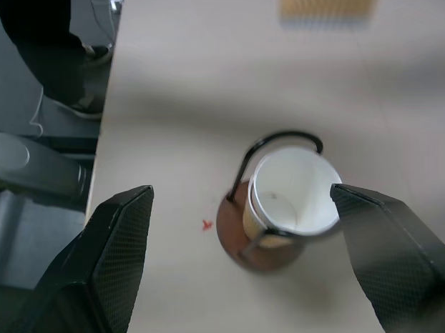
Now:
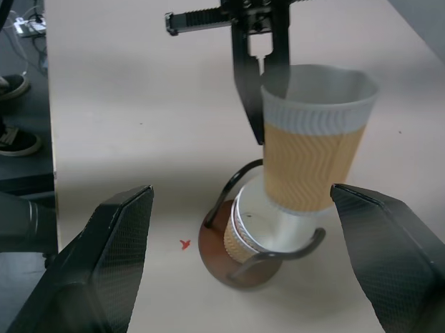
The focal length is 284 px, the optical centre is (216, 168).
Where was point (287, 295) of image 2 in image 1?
[299, 290]
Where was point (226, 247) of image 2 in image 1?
[244, 225]
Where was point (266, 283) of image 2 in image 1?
[279, 271]
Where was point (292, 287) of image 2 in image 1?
[306, 283]
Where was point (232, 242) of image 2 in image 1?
[248, 220]
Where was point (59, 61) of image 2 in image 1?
[127, 22]
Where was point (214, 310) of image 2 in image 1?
[218, 283]
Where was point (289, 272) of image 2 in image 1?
[307, 267]
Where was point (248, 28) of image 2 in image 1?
out of view
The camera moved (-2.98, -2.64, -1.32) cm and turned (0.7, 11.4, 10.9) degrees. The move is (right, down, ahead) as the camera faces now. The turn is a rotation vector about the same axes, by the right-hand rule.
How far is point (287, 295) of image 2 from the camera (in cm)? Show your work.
Match in image 1: (299, 290)
Lens distortion: small
With the camera's turn undone = (299, 290) rotated by (-0.7, -11.4, -10.9) degrees = (262, 277)
Disparity in x = 262 − 287 = -25 px
Pixels from centre = 262 − 216 = 46 px
Depth = (focal length × move right − pixels from centre × move ahead) ÷ disparity = (284 × (-2.98) − 46 × (-1.32)) ÷ (-25) = (-846.32 − (-60.72)) ÷ (-25) = -785.6 ÷ (-25) = 31.4 cm
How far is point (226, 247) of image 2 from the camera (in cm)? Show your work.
Match in image 1: (244, 225)
Lens distortion: small
With the camera's turn undone = (244, 225) rotated by (-0.7, -11.4, -10.9) degrees = (198, 227)
Disparity in x = 198 − 226 = -28 px
Pixels from centre = 198 − 216 = -18 px
Depth = (focal length × move right − pixels from centre × move ahead) ÷ disparity = (284 × (-2.98) − (-18) × (-1.32)) ÷ (-28) = (-846.32 − 23.76) ÷ (-28) = -870.08 ÷ (-28) = 31.1 cm
